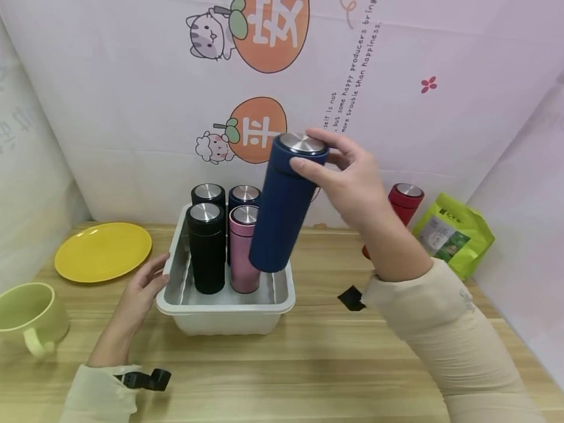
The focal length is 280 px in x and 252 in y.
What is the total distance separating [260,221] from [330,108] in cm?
33.0

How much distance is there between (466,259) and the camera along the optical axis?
645 mm

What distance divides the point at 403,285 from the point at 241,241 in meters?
0.296

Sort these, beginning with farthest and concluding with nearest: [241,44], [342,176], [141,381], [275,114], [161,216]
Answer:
[161,216] → [275,114] → [241,44] → [141,381] → [342,176]

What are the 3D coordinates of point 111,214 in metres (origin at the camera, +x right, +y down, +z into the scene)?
(-0.456, 0.009, 0.718)

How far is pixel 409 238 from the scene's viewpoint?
0.279 metres

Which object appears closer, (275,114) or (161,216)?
(275,114)

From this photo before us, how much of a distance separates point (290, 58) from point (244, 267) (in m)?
0.437

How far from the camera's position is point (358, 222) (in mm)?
285

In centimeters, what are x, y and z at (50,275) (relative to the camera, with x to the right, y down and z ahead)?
(-49.0, 15.1, 56.2)

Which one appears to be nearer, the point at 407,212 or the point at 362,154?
the point at 362,154

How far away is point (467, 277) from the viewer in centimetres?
71.6

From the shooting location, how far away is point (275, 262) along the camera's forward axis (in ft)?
1.343

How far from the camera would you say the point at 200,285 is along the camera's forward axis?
57.2cm

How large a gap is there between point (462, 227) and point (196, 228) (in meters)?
0.570

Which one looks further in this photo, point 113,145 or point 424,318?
point 113,145

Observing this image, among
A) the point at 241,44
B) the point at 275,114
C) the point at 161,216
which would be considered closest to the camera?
the point at 241,44

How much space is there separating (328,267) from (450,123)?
1.454 feet

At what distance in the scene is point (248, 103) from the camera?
0.549 m

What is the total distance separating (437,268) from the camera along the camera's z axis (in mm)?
284

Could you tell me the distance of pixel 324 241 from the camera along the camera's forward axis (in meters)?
0.779

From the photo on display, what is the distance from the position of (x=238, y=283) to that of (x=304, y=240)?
26.3 cm

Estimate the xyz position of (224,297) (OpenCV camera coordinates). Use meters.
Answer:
(-0.119, 0.198, 0.570)
